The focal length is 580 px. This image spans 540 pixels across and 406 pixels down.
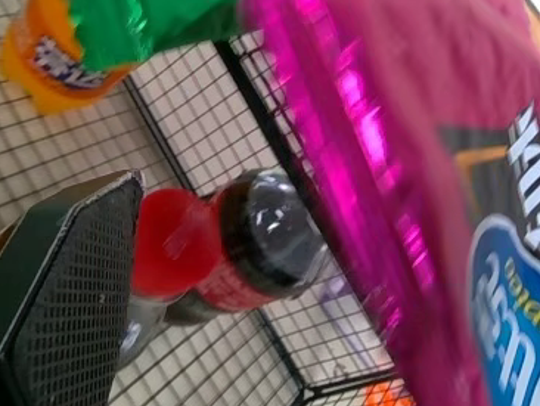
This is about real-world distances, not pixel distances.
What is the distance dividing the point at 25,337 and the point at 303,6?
0.062 m

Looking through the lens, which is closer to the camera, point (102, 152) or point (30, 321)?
point (30, 321)

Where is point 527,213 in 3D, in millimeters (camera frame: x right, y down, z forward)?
(59, 2, 133)

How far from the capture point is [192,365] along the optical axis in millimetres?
367

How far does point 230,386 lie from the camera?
0.384 m

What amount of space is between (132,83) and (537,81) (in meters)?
0.321

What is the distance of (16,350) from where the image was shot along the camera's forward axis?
61 mm

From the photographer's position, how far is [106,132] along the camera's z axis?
14.94 inches

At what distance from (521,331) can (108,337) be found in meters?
0.081

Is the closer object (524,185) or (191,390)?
(524,185)

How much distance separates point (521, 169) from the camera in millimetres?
139

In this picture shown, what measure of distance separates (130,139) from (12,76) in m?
0.090

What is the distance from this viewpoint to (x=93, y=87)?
0.320m

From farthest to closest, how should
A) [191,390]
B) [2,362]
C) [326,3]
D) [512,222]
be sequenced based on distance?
[191,390], [512,222], [326,3], [2,362]

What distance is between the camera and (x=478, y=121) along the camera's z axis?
0.132 m

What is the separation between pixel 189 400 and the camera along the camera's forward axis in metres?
0.356

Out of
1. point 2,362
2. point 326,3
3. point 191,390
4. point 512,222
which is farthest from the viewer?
point 191,390

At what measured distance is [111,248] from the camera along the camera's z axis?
0.089 metres

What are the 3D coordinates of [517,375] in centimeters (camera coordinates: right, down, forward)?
(4.8, 3.4, 11.5)

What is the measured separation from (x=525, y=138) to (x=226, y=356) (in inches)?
11.41

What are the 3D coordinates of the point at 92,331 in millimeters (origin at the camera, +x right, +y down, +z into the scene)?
(-24, 17, 79)

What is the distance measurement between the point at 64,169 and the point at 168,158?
85 millimetres

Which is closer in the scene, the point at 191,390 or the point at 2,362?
the point at 2,362
